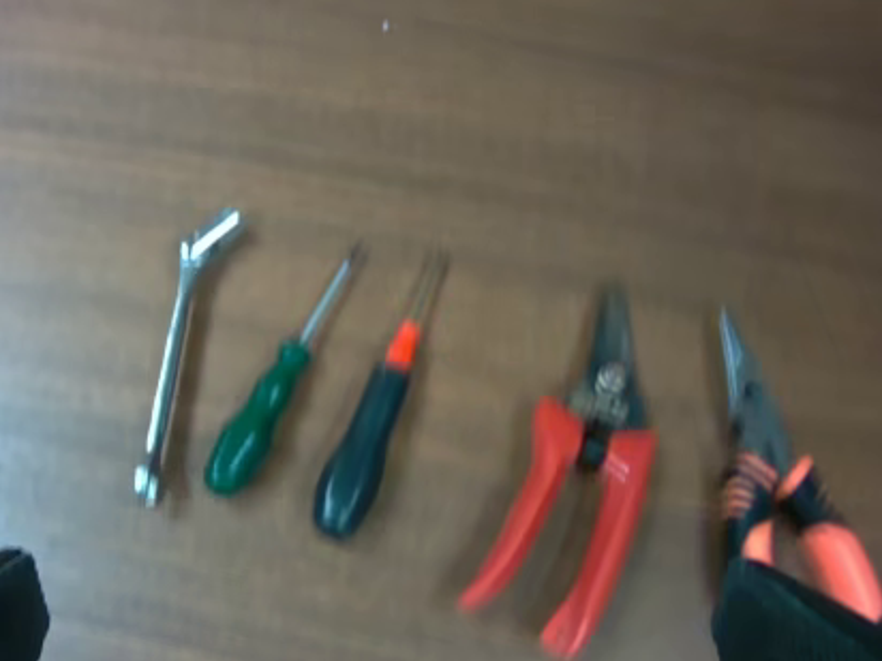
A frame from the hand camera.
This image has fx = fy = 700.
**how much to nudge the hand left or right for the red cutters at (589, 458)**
right: 8.6 cm

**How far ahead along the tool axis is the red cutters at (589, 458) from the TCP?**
16.7 cm

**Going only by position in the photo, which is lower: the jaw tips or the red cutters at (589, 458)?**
the jaw tips

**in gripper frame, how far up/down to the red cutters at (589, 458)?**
down: 9.4 cm

